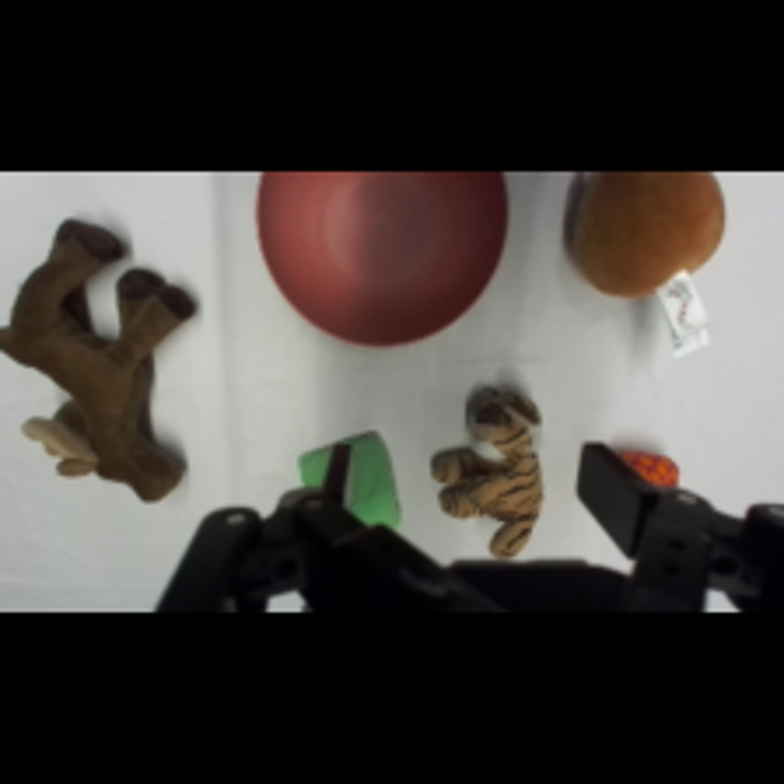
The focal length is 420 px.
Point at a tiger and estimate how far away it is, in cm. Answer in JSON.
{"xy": [491, 470], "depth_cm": 37.0}
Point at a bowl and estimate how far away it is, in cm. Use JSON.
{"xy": [383, 250], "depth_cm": 35.3}
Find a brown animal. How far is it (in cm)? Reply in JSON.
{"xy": [96, 358], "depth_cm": 33.6}
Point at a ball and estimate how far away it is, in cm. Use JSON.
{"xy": [652, 467], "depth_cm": 37.0}
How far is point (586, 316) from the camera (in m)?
0.374
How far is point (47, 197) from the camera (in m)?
0.343
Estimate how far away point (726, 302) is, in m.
0.372
